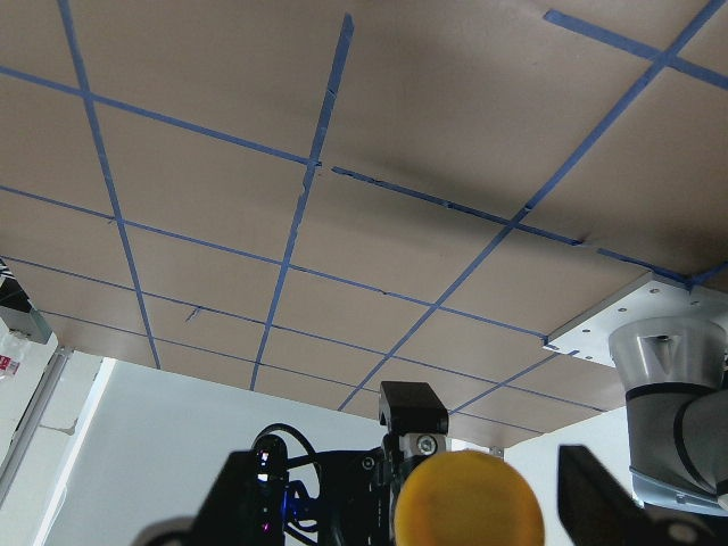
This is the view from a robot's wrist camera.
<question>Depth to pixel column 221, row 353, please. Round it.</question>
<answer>The camera sees pixel column 221, row 353 at a depth of 1.18 m.</answer>
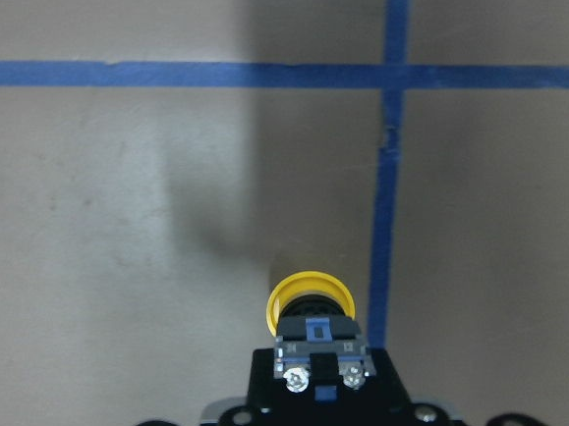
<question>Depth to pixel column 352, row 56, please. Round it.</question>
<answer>The camera sees pixel column 352, row 56 at a depth of 0.20 m.</answer>
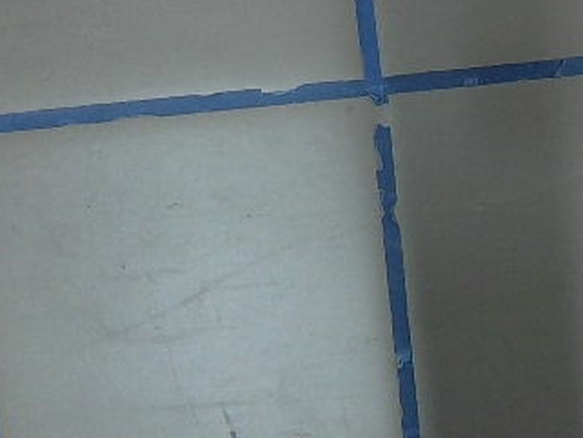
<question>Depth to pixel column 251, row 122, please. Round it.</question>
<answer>The camera sees pixel column 251, row 122 at a depth of 0.47 m.</answer>
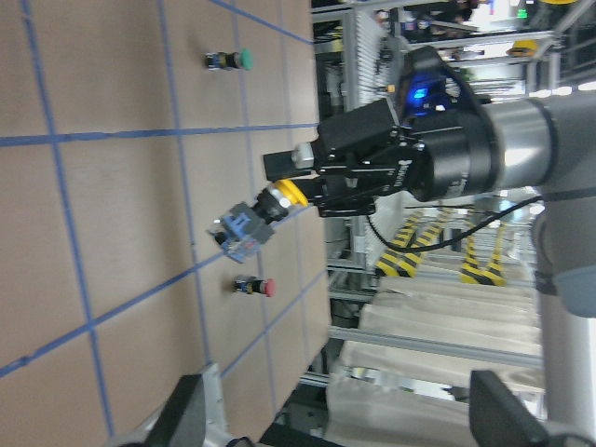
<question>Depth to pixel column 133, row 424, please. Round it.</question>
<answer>The camera sees pixel column 133, row 424 at a depth of 0.65 m.</answer>
